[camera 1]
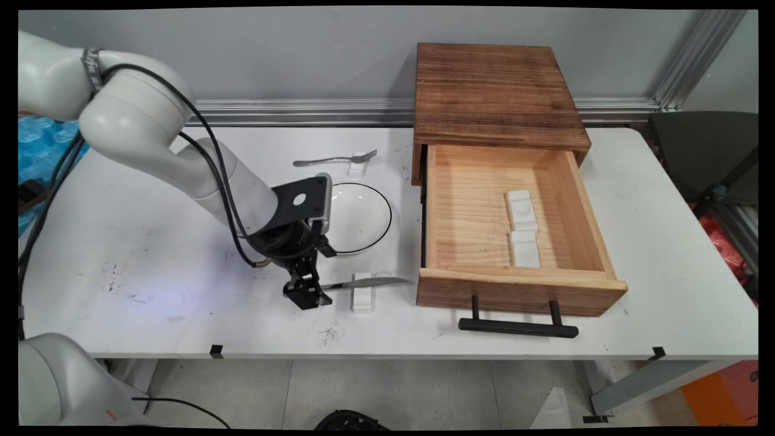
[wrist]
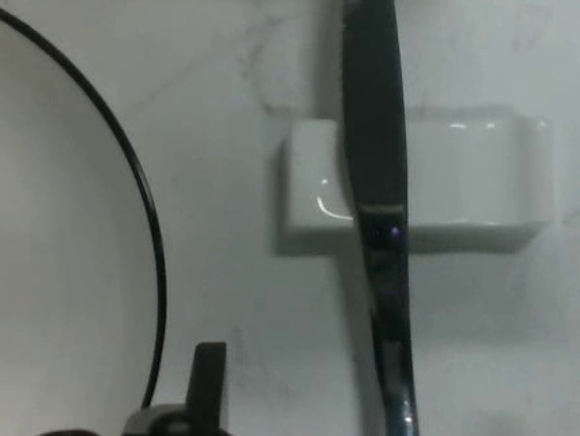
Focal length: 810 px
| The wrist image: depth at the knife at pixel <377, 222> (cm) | 21.7 |
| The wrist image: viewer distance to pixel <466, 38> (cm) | 24.0 |
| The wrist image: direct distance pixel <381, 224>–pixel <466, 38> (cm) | 6.5 |
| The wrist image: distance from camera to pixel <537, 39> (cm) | 24.0 |
